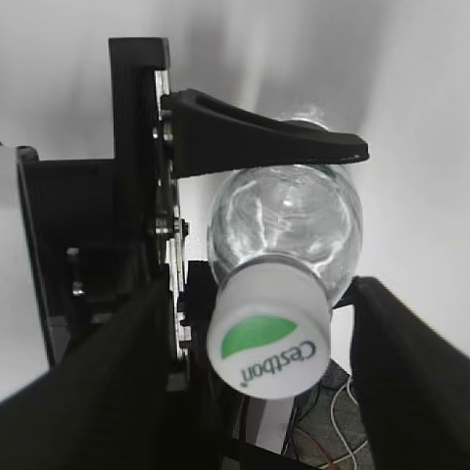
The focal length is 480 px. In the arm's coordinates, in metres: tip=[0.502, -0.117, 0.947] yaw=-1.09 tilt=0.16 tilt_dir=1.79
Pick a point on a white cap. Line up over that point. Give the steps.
White cap: pixel (269, 325)
Going straight down, the gripper lands at: (260, 317)
Gap right in the picture ~ 0.004 m
Gap up in the picture ~ 0.005 m
Picture right, in the arm's axes = (cos(yaw), sin(yaw)) = (cos(-1.09), sin(-1.09)) = (0.462, -0.887)
Picture up, in the arm's axes = (-sin(yaw), cos(yaw)) = (0.887, 0.462)
Move = gap right * picture right + gap up * picture up = 0.004 * (0.462, -0.887) + 0.005 * (0.887, 0.462) = (0.006, -0.001) m
Goal = tip + move = (0.502, -0.117) + (0.006, -0.001) = (0.508, -0.118) m
Length of the move = sqrt(0.006**2 + (-0.001)**2) = 0.006 m
Lined up before moving (within 0.02 m)? 0.006 < 0.02, so yes
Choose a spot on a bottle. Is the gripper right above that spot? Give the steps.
Bottle: pixel (285, 229)
Going straight down, the gripper lands at: (260, 317)
Gap right in the picture ~ 0.002 m
Gap up in the picture ~ 0.007 m
Picture right, in the arm's axes = (cos(yaw), sin(yaw)) = (cos(-1.09), sin(-1.09)) = (0.462, -0.887)
Picture up, in the arm's axes = (-sin(yaw), cos(yaw)) = (0.887, 0.462)
Move = gap right * picture right + gap up * picture up = 0.002 * (0.462, -0.887) + 0.007 * (0.887, 0.462) = (0.007, 0.001) m
Goal = tip + move = (0.502, -0.117) + (0.007, 0.001) = (0.509, -0.116) m
Length of the move = sqrt(0.007**2 + 0.001**2) = 0.007 m
Lined up (within 0.02 m)? 0.007 < 0.02, so yes
